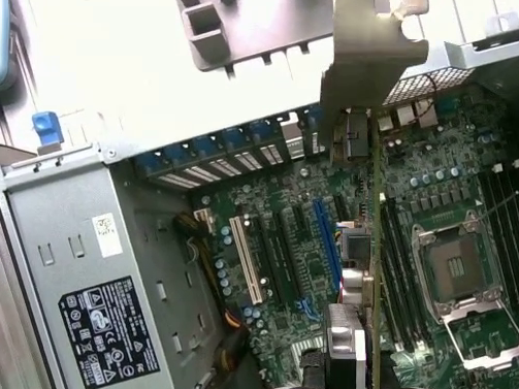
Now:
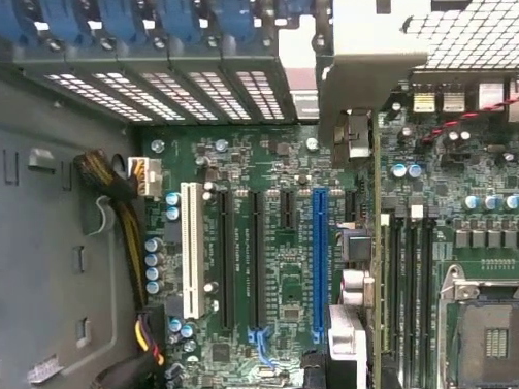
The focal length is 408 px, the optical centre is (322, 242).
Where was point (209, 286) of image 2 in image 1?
[263, 280]
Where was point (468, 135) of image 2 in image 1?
[400, 141]
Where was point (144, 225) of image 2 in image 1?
[211, 252]
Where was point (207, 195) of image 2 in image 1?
[247, 222]
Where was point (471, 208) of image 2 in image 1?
[415, 186]
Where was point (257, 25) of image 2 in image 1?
[268, 124]
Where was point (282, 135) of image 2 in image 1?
[284, 172]
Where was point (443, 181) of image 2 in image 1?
[393, 173]
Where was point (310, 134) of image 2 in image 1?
[301, 166]
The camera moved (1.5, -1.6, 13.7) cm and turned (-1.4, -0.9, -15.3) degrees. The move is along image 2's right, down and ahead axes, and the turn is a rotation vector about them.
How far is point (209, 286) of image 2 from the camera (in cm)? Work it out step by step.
In image 1: (263, 280)
Lens distortion: small
Without the rotation = (263, 280) rotated by (1.4, 0.9, 15.3) degrees = (263, 254)
Shift in x = 263 − 209 = 54 px
Pixels from centre = 263 − 322 = -59 px
Depth = (focal length × move right − pixels from centre × move ahead) ÷ shift = (408 × 1.5 − (-59) × 13.7) ÷ 54 = (612 − (-808.3)) ÷ 54 = 1420.3 ÷ 54 = 26.3 cm
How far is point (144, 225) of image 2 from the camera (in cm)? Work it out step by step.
In image 1: (211, 252)
Lens distortion: small
Without the rotation = (211, 252) rotated by (1.4, 0.9, 15.3) degrees = (220, 213)
Shift in x = 220 − 144 = 76 px
Pixels from centre = 220 − 322 = -102 px
Depth = (focal length × move right − pixels from centre × move ahead) ÷ shift = (408 × 1.5 − (-102) × 13.7) ÷ 76 = (612 − (-1397.4)) ÷ 76 = 2009.4 ÷ 76 = 26.4 cm
